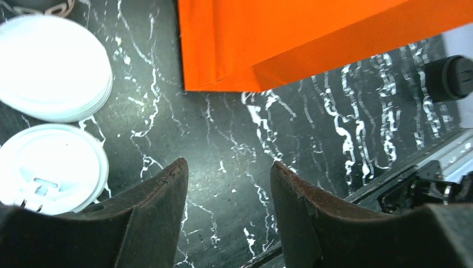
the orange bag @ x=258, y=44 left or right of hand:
right
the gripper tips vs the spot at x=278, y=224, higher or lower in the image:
higher
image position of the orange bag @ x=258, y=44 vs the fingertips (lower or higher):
higher
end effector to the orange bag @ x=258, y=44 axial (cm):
11.8
